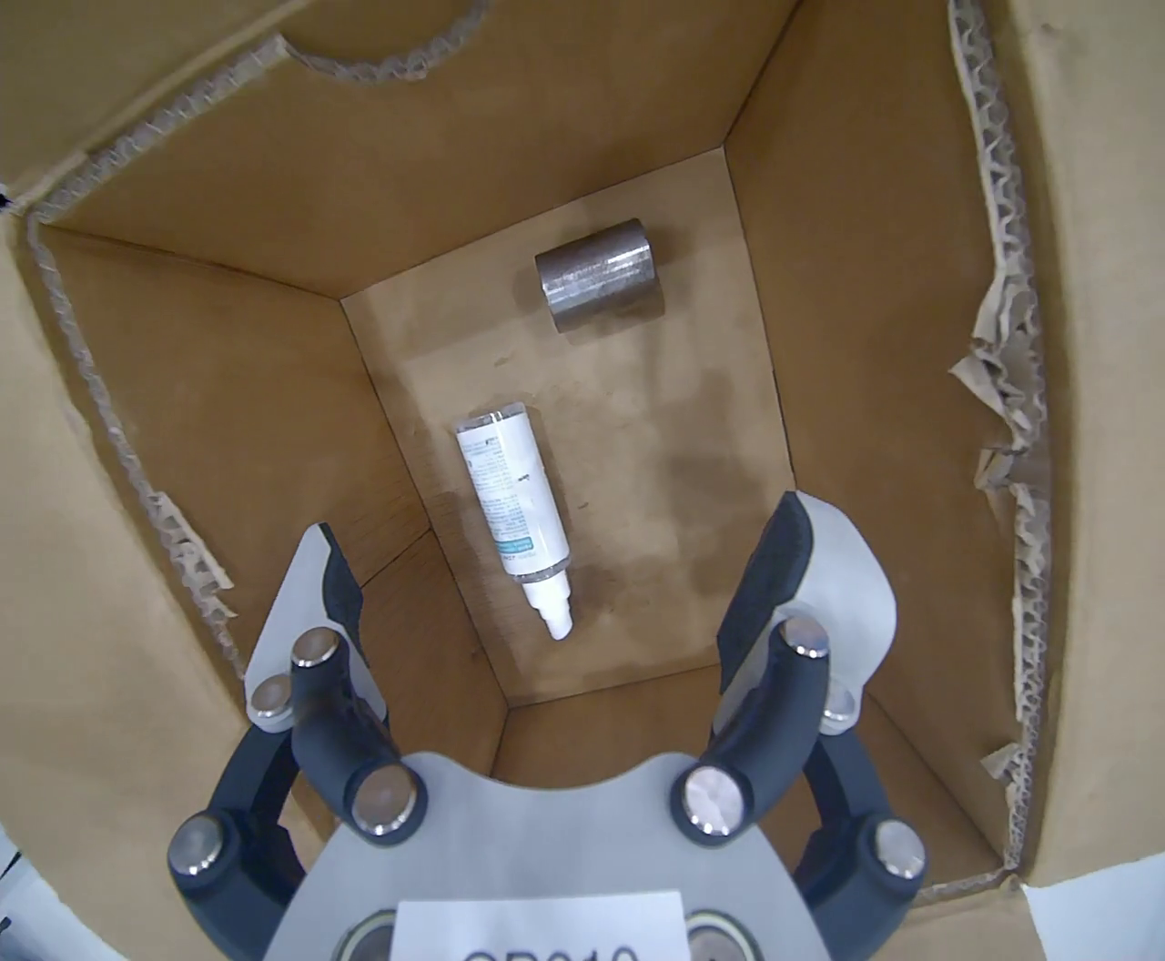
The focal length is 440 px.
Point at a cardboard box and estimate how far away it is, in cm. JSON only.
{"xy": [227, 384], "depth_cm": 15.9}
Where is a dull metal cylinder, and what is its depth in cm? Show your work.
Location: (602, 274)
Edges: (544, 294), (653, 255)
Span in pixels = √((653 - 544)² + (294 - 255)²) = 116 px
Real span ≈ 5.3 cm
Depth = focal length × real span / span in pixels = 440 × 5.3 / 116 = 20.1 cm
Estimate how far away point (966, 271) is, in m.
0.095
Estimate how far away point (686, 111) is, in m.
0.162
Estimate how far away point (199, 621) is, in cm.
13.2
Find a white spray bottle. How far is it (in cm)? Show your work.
Location: (519, 500)
Edges: (493, 536), (559, 514)
Span in pixels = √((559 - 493)² + (536 - 514)²) = 70 px
Real span ≈ 3.8 cm
Depth = focal length × real span / span in pixels = 440 × 3.8 / 70 = 23.9 cm
